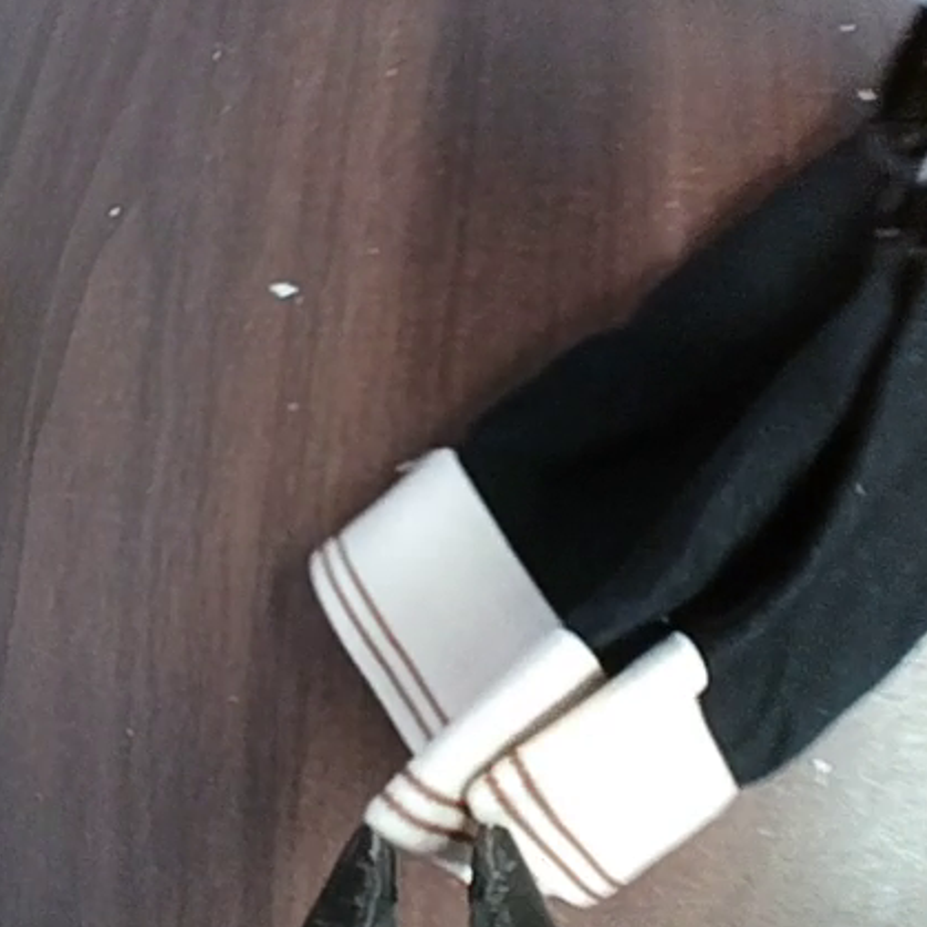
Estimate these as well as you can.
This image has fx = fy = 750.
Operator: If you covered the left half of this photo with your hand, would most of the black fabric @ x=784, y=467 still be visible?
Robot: yes
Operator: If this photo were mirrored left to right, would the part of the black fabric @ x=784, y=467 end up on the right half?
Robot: no
